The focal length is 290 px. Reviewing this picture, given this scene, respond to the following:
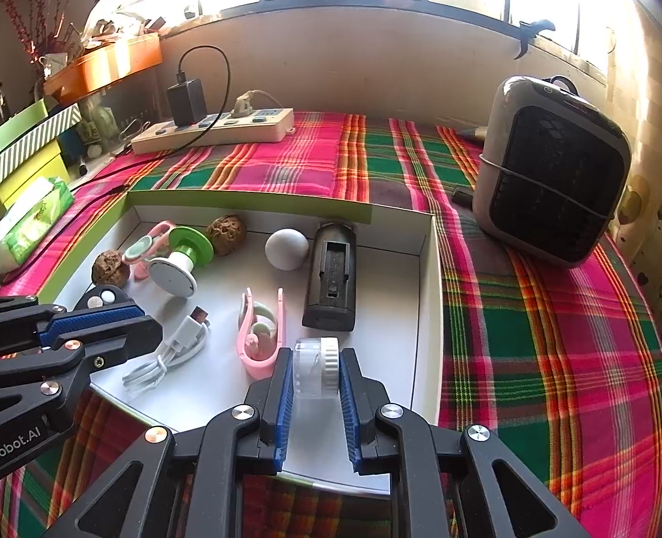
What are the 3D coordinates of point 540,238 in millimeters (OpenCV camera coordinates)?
(155, -25, 169)

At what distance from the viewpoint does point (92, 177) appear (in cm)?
32.1

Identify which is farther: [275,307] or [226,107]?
[226,107]

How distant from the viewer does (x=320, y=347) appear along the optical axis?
11.4 cm

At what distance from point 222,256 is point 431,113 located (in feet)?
1.37

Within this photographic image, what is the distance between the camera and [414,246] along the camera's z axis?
0.577 feet

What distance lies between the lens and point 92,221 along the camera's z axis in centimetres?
22.5

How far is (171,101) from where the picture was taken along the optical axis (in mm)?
305

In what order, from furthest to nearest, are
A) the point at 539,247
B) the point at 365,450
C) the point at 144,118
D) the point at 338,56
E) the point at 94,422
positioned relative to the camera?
1. the point at 144,118
2. the point at 338,56
3. the point at 539,247
4. the point at 94,422
5. the point at 365,450

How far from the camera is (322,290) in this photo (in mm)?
139

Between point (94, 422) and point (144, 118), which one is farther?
point (144, 118)

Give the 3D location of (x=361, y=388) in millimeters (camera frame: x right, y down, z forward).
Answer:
(10, 40, 89)

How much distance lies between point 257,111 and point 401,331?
0.35 metres

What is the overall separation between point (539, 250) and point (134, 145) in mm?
521

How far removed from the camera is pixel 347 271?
0.14m

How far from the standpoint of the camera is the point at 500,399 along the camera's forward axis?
4.67 inches

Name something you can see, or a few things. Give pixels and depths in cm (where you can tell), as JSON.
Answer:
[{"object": "grey heater", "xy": [553, 169]}, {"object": "white lid", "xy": [318, 364], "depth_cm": 10.9}, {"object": "tray", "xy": [427, 299]}, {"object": "green tissue pack", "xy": [32, 215]}]

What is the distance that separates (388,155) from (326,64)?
0.24 meters
